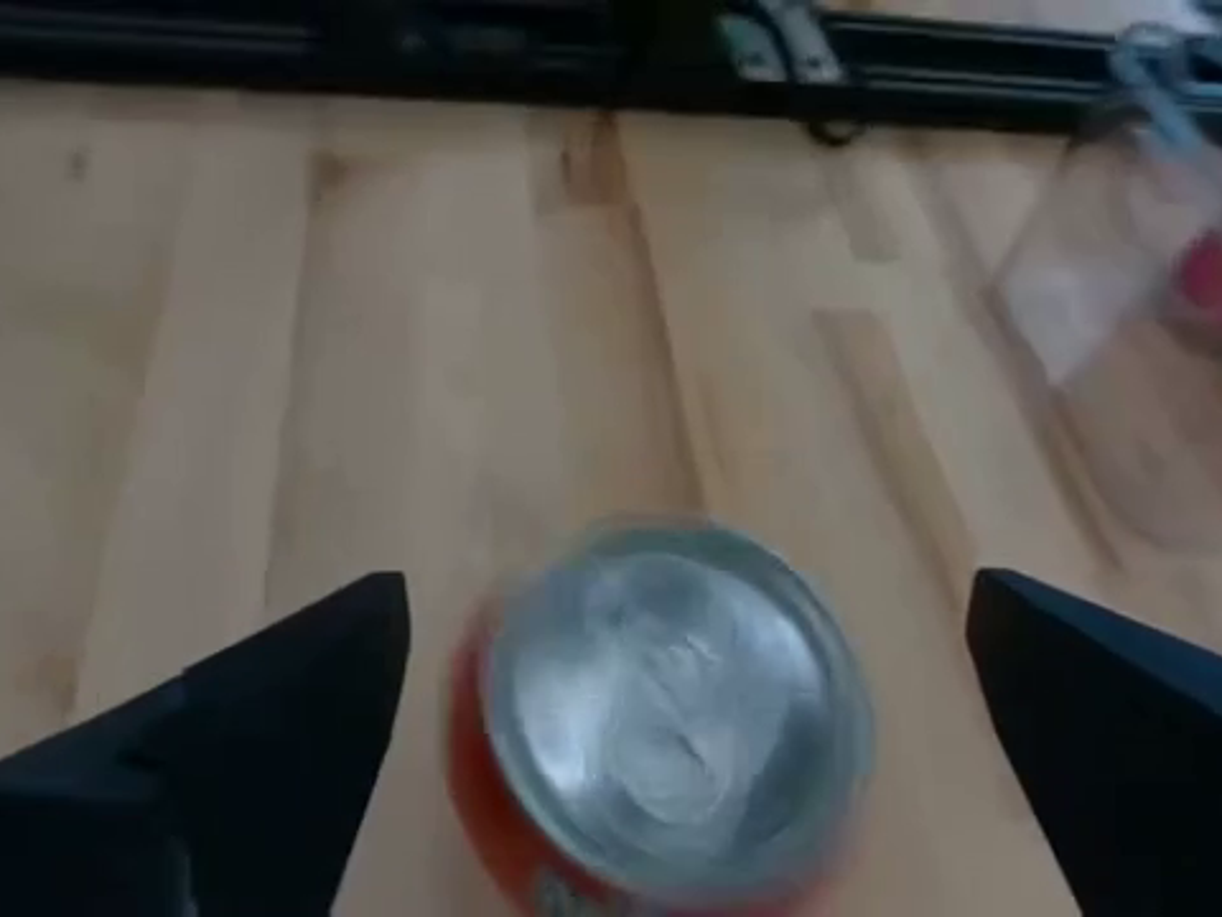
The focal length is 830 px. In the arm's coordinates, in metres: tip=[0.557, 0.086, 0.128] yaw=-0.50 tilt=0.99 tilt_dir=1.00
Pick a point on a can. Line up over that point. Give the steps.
Can: pixel (663, 722)
Where the gripper would land: (656, 651)
Error right in the picture ~ 0.000 m
Error up in the picture ~ -0.011 m
Picture right, in the arm's axes = (cos(yaw), sin(yaw)) = (cos(-0.50), sin(-0.50)) = (0.878, -0.479)
Picture up, in the arm's axes = (-sin(yaw), cos(yaw)) = (0.479, 0.878)
Move = error right * picture right + error up * picture up = 0.000 * (0.878, -0.479) + (-0.011) * (0.479, 0.878) = (-0.005, -0.010) m
New position = tip + move = (0.557, 0.086) + (-0.005, -0.010) = (0.552, 0.076) m
Distance to move = sqrt((-0.005)**2 + (-0.010)**2) = 0.011 m
Lined up before the move (within 0.02 m)? 0.011 < 0.02, so yes
